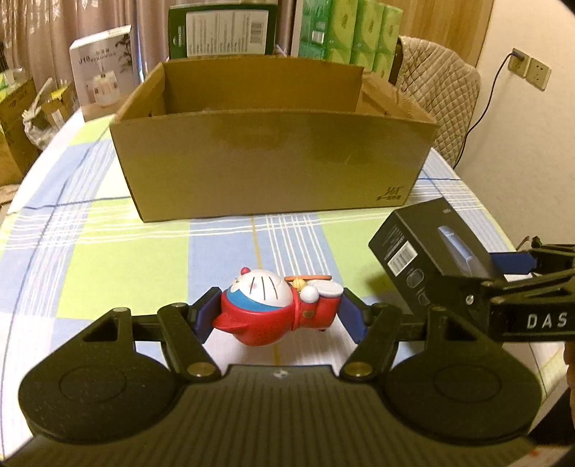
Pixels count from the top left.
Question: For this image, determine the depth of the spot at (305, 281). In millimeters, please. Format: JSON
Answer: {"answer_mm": 145}

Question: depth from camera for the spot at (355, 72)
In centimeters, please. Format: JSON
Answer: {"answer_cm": 37.7}

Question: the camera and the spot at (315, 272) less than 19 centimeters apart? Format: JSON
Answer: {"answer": false}

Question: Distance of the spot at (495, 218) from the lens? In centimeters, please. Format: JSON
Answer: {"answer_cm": 73.6}

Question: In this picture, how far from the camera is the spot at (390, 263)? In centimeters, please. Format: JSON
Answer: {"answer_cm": 17.8}

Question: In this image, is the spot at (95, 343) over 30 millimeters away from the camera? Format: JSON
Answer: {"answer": true}

